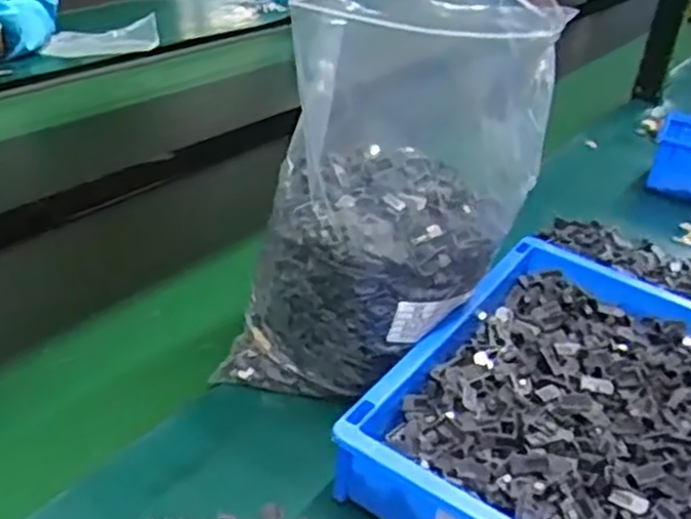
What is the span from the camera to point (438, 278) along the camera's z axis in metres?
0.499

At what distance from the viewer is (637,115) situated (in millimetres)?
1229

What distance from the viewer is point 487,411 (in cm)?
50.1

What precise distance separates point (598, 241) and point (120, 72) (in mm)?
769

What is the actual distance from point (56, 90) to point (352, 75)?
0.735 m

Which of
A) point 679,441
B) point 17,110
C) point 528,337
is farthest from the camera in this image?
point 17,110

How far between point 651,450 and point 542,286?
0.561 ft

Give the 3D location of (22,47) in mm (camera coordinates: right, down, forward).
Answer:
(-510, -334, 1180)

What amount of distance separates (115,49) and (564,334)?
970 millimetres

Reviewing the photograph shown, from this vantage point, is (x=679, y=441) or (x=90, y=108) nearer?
(x=679, y=441)

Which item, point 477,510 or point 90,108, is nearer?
point 477,510

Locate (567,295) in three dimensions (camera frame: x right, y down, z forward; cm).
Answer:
(18.0, 2.9, 63.0)

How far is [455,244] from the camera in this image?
502 mm

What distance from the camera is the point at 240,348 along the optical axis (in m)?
0.570

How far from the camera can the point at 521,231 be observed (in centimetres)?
85.0

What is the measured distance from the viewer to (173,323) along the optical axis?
622 millimetres

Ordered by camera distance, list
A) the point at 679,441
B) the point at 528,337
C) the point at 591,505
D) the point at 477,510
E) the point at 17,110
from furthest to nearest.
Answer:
the point at 17,110, the point at 528,337, the point at 679,441, the point at 591,505, the point at 477,510

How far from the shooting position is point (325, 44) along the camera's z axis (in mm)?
450

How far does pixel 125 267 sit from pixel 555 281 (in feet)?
1.538

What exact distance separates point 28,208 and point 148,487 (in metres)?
0.431

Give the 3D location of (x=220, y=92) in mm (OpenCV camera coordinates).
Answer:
(-270, -361, 1640)

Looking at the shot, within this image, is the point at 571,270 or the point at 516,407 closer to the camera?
the point at 516,407

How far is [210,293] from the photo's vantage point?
24.21 inches
